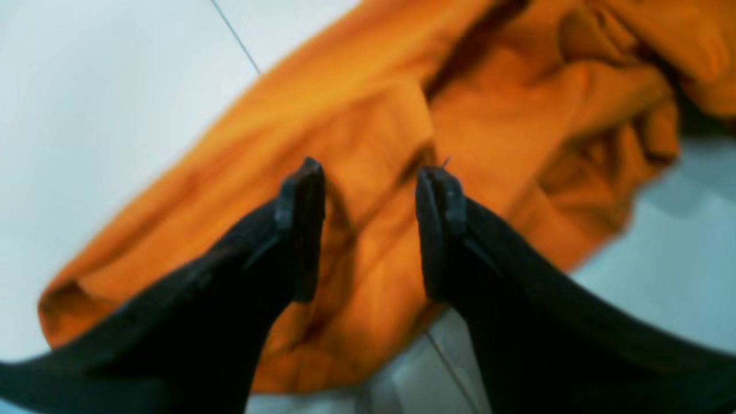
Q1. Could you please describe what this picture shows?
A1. A crumpled piece of fabric lies on a pale surface with thin dark lines, with two dark gripper fingers in front of it.

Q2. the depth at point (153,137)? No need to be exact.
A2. It's 0.18 m away.

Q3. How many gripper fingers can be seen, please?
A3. There are two gripper fingers.

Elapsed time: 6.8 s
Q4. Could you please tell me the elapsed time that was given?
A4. The elapsed time is 6.8 s.

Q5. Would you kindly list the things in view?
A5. Orange cloth, dark gripper fingers, pale surface

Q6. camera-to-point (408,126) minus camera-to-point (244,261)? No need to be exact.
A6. Around 0.07 m deeper.

